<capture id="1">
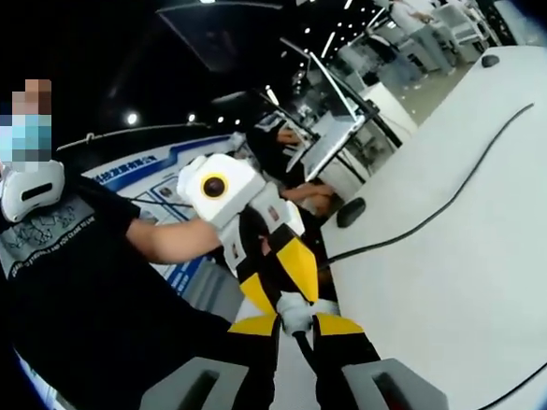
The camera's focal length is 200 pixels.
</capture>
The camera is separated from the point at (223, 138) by 4.56 m.
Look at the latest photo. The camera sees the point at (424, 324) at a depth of 0.16 m.
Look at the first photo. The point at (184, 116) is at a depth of 3.32 m.
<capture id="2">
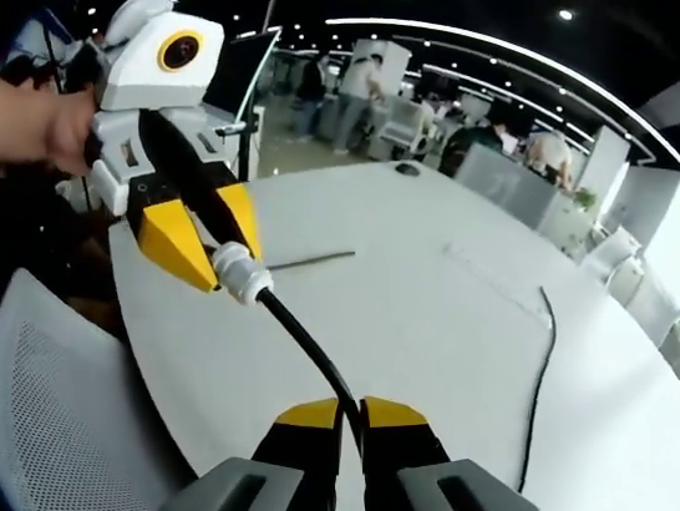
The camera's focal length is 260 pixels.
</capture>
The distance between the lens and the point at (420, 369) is 0.30 m.
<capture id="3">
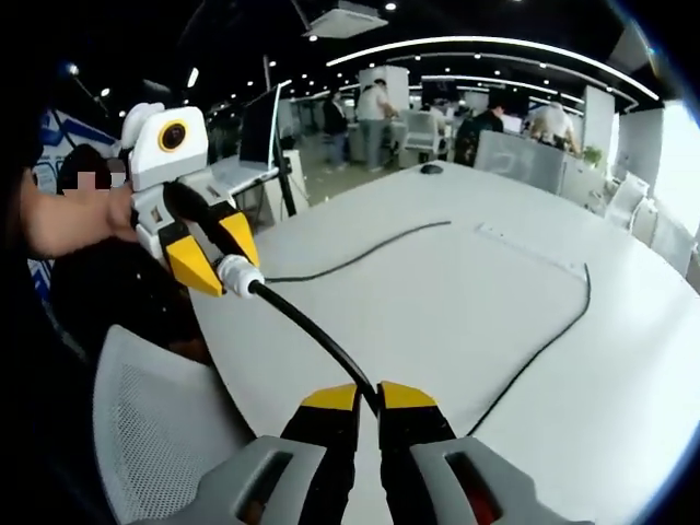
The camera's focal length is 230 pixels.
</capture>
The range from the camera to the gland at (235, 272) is 0.11 m.
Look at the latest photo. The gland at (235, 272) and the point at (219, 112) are 5.70 m apart.
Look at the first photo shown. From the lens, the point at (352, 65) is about 3.92 m away.
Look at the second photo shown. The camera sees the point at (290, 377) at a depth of 0.26 m.
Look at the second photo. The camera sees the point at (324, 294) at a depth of 0.37 m.
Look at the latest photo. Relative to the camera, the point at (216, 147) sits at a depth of 3.72 m.
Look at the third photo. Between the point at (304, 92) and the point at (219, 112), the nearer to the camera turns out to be the point at (219, 112).
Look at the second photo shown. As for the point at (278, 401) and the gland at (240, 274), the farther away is the point at (278, 401).
